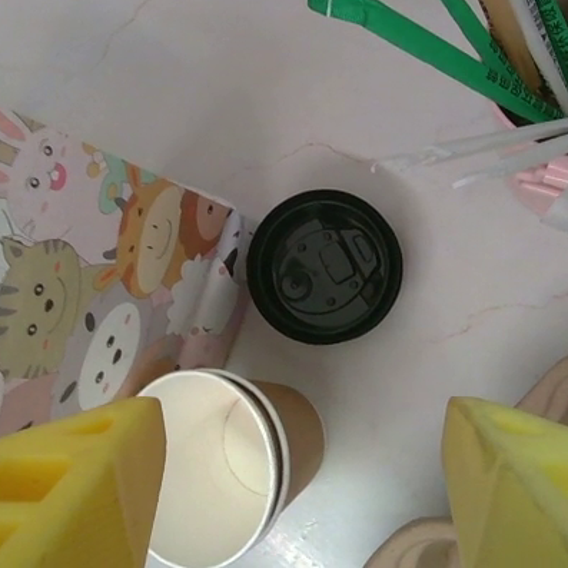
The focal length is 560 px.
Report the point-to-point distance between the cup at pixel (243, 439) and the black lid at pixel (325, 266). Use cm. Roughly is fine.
About 12 cm apart.

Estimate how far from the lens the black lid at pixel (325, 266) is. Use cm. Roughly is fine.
34 cm or so.

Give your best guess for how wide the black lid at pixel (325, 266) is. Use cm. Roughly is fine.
About 9 cm across.

